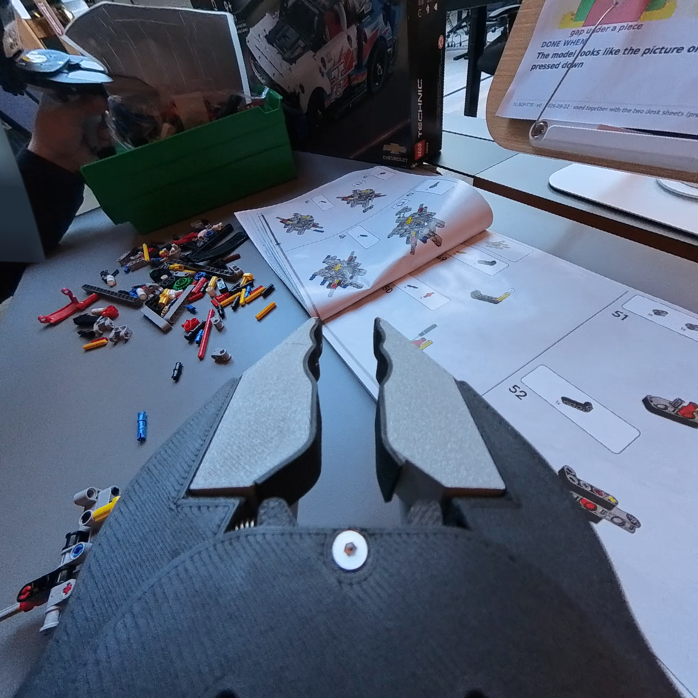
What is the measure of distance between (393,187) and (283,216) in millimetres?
148

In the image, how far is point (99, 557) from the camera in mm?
52

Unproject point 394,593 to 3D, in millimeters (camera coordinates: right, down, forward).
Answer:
(7, 37, 45)

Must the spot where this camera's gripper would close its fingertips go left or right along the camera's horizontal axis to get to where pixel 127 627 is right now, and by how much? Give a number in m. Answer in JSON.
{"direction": "left", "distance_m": 0.031}

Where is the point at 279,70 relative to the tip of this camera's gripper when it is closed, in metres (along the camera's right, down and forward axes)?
(-0.113, -0.441, 0.326)

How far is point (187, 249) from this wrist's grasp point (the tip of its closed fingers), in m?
0.35

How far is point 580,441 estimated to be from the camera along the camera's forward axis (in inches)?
5.97

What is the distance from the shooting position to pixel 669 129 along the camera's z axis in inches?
7.32

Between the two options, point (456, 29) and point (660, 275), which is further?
point (456, 29)

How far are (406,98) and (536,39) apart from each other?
156 millimetres

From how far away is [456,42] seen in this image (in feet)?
13.20

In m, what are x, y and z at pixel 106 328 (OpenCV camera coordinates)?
(-0.259, -0.022, 0.313)

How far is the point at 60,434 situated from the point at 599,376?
0.38 metres

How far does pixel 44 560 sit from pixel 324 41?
0.60 metres

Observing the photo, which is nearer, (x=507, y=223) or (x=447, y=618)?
(x=447, y=618)

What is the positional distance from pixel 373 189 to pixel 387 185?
19 millimetres

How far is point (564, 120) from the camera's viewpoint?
0.23 metres

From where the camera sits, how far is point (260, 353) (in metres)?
0.25

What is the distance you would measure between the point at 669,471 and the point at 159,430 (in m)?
0.30

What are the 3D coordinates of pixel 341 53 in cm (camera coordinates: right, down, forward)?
(-1.0, -39.0, 38.6)

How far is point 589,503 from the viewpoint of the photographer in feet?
0.44

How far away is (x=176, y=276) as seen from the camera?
0.34m

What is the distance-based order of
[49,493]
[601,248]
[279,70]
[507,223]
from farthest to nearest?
[279,70] > [507,223] > [601,248] > [49,493]

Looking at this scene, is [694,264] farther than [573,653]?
Yes

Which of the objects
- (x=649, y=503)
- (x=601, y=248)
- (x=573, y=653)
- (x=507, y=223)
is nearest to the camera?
(x=573, y=653)

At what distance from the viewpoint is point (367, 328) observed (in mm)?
233

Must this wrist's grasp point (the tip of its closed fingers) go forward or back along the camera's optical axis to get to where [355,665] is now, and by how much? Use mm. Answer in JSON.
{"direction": "back", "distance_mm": 114}
